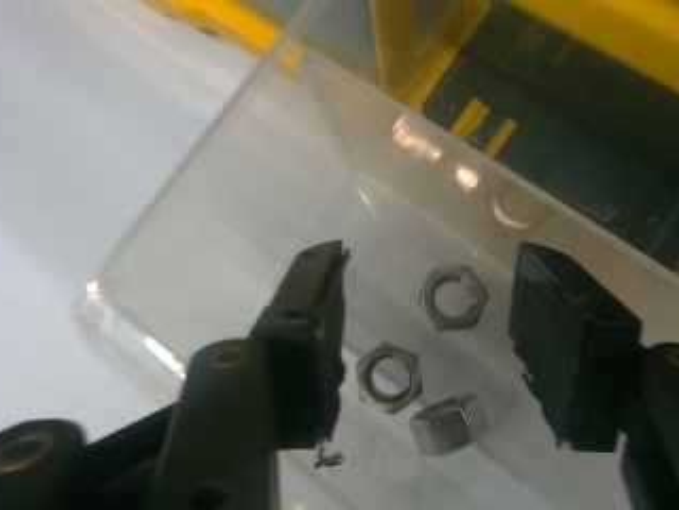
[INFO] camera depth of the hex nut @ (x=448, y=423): 136 mm
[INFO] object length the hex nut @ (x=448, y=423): 22 mm
